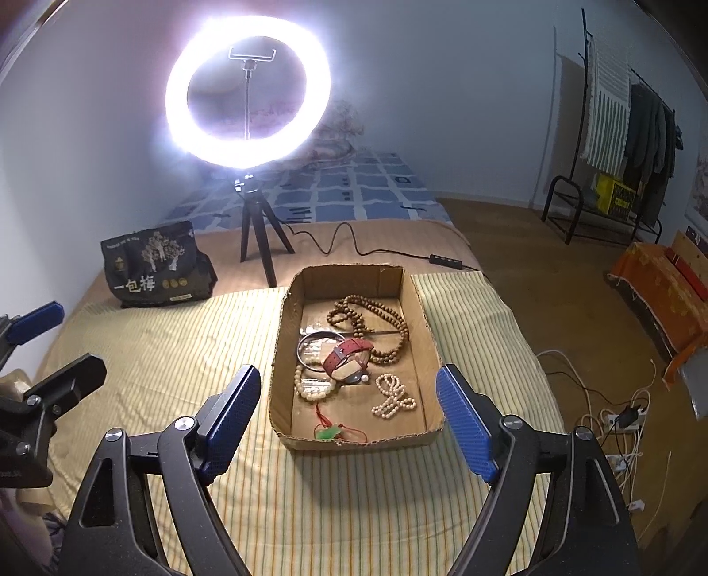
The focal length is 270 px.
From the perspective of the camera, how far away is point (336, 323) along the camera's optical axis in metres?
0.397

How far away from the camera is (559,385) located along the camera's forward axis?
2.073 feet

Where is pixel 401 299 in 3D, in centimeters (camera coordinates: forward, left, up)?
(42.9, -8.4, -0.7)

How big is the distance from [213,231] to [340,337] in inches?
21.19

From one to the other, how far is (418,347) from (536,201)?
2.075 m

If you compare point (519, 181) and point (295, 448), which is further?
point (519, 181)

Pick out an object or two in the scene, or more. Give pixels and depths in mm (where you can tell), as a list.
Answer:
- striped cloth (176, 354): 358 mm
- red watch strap (348, 354): 296 mm
- brown bead necklace (380, 319)
- open cardboard box (349, 278): 426 mm
- green pendant (329, 433)
- silver bangle (305, 343)

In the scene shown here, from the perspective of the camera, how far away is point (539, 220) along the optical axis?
5.044 ft

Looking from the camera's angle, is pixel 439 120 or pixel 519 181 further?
pixel 519 181

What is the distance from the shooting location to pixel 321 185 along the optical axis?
960 millimetres

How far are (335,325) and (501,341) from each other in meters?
0.258

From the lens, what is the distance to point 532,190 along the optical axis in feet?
5.328

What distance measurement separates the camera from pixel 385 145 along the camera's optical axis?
4.992ft

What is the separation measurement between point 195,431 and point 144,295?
494mm

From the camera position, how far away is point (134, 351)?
13.97 inches

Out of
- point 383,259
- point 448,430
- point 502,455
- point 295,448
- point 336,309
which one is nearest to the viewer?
point 502,455

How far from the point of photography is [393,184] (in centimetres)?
98.0

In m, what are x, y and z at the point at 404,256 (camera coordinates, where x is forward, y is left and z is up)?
(0.555, -0.117, 0.079)
